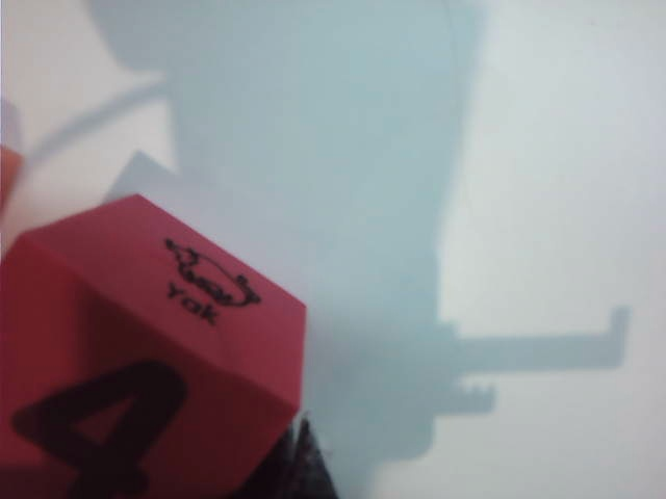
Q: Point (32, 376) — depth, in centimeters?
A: 7.8 centimeters
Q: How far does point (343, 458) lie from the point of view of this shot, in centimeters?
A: 13.9 centimeters
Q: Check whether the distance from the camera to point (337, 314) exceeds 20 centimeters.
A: No
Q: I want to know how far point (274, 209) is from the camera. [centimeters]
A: 12.1 centimeters
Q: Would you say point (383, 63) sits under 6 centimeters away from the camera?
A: No
